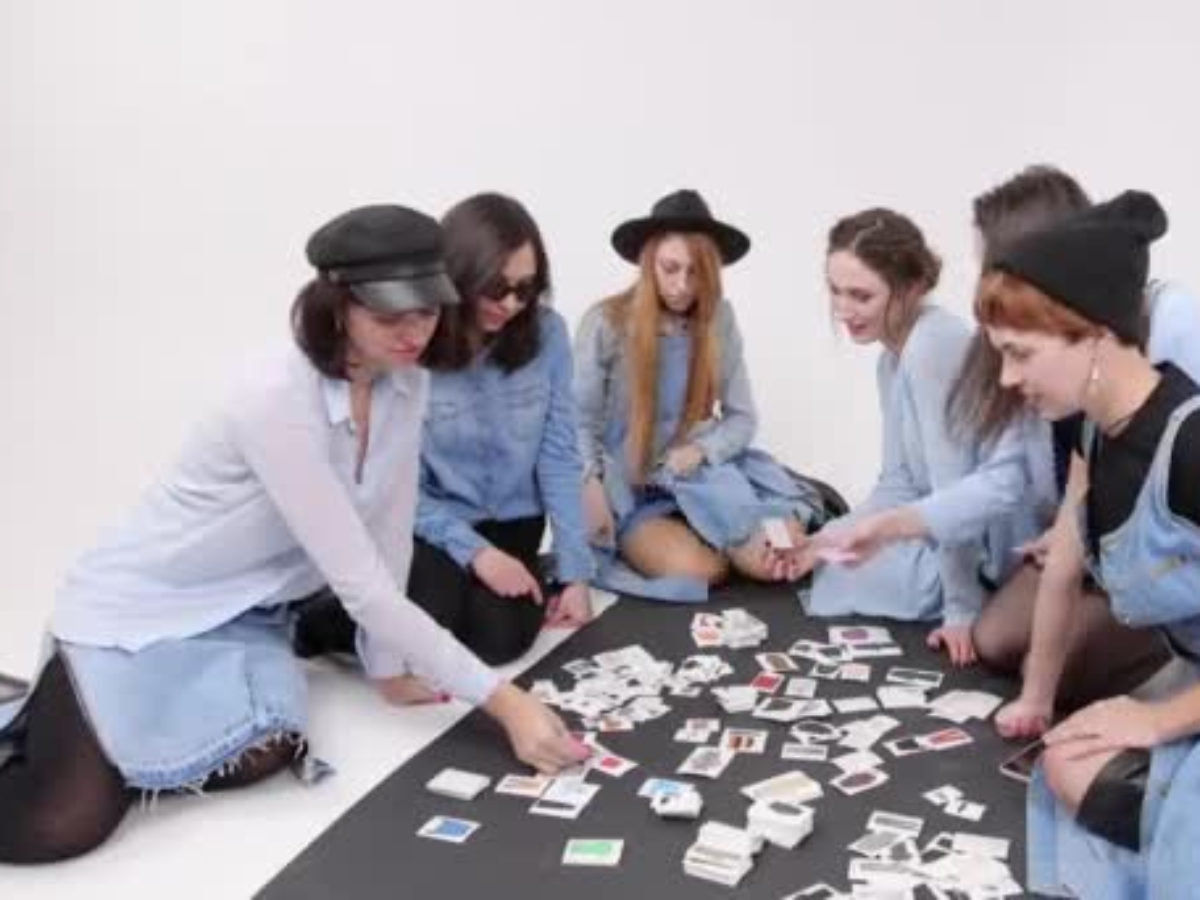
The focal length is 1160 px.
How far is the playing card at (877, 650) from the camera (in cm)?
332.6
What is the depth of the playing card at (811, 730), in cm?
286.3
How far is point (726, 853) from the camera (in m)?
2.293
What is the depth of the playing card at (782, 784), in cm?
256.4
